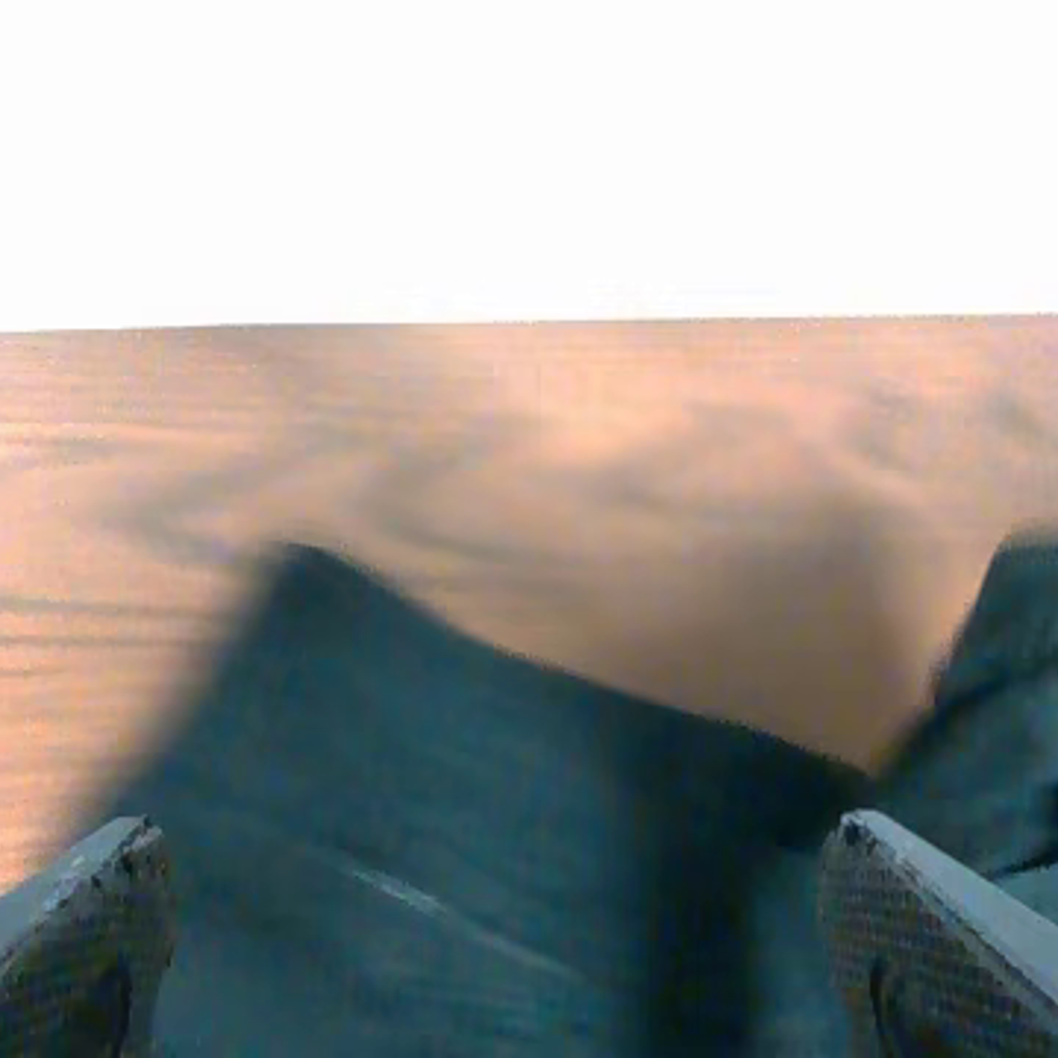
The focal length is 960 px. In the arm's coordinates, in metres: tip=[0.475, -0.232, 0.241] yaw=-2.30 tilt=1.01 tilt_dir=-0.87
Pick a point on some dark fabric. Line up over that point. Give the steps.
Dark fabric: pixel (498, 850)
Where the gripper would land: (323, 1023)
Offset right in the image ≈ 0.056 m
Offset up in the image ≈ 0.056 m
Image right, in the arm's axes = (cos(yaw), sin(yaw)) = (cos(-2.30), sin(-2.30)) = (-0.666, -0.746)
Image up, in the arm's axes = (-sin(yaw), cos(yaw)) = (0.746, -0.666)
Move = offset right · image right + offset up · image up = 0.056 · (-0.666, -0.746) + 0.056 · (0.746, -0.666) = (0.004, -0.079) m
Goal = tip + move = (0.475, -0.232) + (0.004, -0.079) = (0.479, -0.311) m
Distance to move = √(0.004² + (-0.079)²) = 0.079 m
Lined up before the move (within 0.02 m)? 0.079 ≥ 0.02, so no
